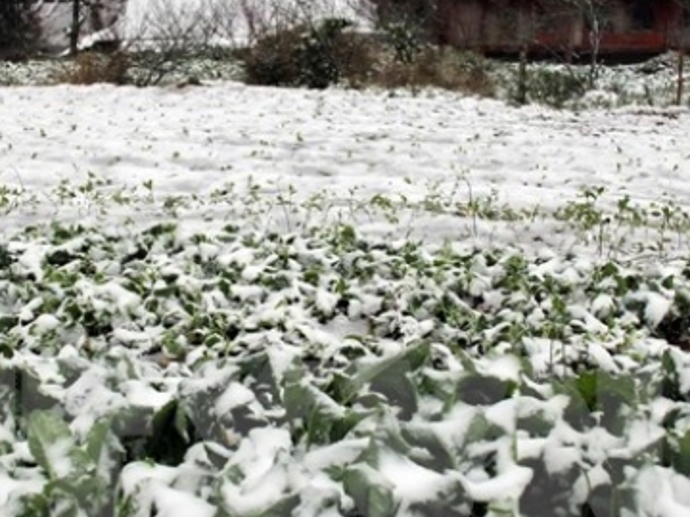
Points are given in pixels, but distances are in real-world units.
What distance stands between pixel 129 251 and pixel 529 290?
6.40 feet

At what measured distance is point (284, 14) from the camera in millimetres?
18121

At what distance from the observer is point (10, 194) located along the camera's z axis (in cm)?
649

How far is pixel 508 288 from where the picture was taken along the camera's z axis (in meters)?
3.86

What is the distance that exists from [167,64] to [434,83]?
15.3 ft

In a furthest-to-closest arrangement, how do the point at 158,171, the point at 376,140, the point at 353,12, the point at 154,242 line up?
the point at 353,12 > the point at 376,140 > the point at 158,171 > the point at 154,242

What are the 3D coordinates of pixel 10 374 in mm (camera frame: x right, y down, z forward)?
(-741, 256, 1908)

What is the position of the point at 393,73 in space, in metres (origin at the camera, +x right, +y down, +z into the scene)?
(0.80, -3.08, 15.10)

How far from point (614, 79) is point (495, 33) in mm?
12255

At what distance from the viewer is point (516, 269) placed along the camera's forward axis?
4.04 m

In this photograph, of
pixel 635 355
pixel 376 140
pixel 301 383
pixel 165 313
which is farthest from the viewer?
pixel 376 140

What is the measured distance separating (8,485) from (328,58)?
13658mm

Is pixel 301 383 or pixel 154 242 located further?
pixel 154 242

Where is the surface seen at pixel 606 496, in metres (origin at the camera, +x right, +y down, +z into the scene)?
(0.42, 0.38, 1.45)

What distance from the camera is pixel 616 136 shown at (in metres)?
9.76

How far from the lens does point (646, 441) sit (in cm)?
155

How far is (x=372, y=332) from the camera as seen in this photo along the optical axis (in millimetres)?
3526

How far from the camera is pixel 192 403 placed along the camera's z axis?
1.77 metres

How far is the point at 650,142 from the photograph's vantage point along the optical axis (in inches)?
373

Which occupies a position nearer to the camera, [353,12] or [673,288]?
[673,288]

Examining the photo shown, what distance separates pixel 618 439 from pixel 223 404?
2.40ft

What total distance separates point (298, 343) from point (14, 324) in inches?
41.0
